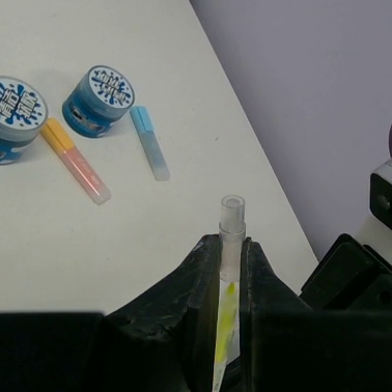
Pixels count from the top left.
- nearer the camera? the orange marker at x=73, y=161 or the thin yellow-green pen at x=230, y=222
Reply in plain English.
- Closer: the thin yellow-green pen
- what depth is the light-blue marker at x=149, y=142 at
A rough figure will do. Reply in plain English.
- The camera is 60 cm from the light-blue marker at x=149, y=142.
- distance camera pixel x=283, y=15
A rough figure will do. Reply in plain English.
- I'd estimate 78 cm.
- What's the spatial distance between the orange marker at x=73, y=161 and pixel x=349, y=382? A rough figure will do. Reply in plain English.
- roughly 50 cm
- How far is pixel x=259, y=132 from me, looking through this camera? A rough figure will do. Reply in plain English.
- Maybe 86 cm.
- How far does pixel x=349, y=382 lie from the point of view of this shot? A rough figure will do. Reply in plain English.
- 3 cm.
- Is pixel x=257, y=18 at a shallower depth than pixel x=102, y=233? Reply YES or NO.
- NO
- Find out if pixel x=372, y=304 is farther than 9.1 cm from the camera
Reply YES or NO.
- YES
